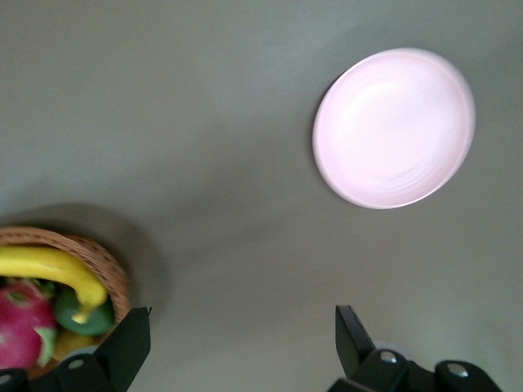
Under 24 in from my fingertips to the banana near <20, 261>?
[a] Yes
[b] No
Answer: a
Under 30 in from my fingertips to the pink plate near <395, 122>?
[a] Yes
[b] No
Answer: a
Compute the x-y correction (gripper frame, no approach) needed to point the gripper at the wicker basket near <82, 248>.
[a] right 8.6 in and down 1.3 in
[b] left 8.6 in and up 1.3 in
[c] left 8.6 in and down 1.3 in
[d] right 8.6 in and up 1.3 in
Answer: c
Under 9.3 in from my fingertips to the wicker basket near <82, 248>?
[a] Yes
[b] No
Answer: b
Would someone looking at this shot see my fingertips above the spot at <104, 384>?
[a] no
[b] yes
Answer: b
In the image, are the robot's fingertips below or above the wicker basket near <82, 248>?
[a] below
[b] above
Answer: a
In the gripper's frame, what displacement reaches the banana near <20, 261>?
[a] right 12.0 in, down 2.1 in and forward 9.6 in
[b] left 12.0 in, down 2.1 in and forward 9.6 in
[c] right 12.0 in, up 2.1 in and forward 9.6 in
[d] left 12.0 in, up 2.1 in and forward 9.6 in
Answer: b
